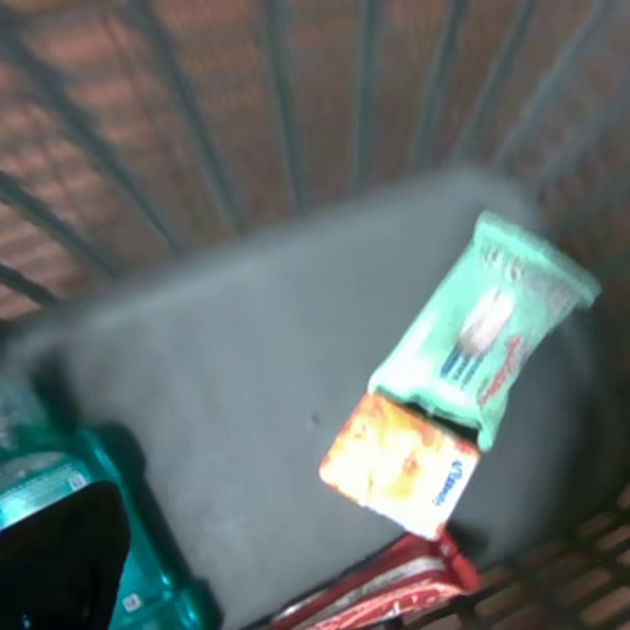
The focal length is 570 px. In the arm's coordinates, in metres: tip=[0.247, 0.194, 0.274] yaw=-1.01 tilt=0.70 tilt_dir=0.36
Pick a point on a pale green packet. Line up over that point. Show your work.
Pale green packet: pixel (515, 286)
Spot straight below the gripper: (325, 469)
Error right in the picture ≈ 0.107 m
Error up in the picture ≈ 0.105 m
Picture right, in the arm's axes = (cos(yaw), sin(yaw)) = (cos(-1.01), sin(-1.01)) = (0.532, -0.847)
Picture up, in the arm's axes = (-sin(yaw), cos(yaw)) = (0.847, 0.532)
Move = error right * picture right + error up * picture up = 0.107 * (0.532, -0.847) + 0.105 * (0.847, 0.532) = (0.146, -0.035) m
New position = tip + move = (0.247, 0.194) + (0.146, -0.035) = (0.393, 0.159) m
Length of the move = sqrt(0.146^2 + (-0.035)^2) = 0.150 m
Lined up before moving (within 0.02 m)? 0.150 >= 0.02, so no
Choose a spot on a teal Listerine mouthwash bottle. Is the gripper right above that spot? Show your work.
Teal Listerine mouthwash bottle: pixel (44, 457)
Spot straight below the gripper: (325, 469)
Error right in the picture ≈ -0.140 m
Error up in the picture ≈ 0.005 m
Picture right, in the arm's axes = (cos(yaw), sin(yaw)) = (cos(-1.01), sin(-1.01)) = (0.532, -0.847)
Picture up, in the arm's axes = (-sin(yaw), cos(yaw)) = (0.847, 0.532)
Move = error right * picture right + error up * picture up = -0.140 * (0.532, -0.847) + 0.005 * (0.847, 0.532) = (-0.070, 0.121) m
New position = tip + move = (0.247, 0.194) + (-0.070, 0.121) = (0.177, 0.315) m
Length of the move = sqrt((-0.070)^2 + 0.121^2) = 0.140 m
Lined up (within 0.02 m)? 0.140 >= 0.02, so no
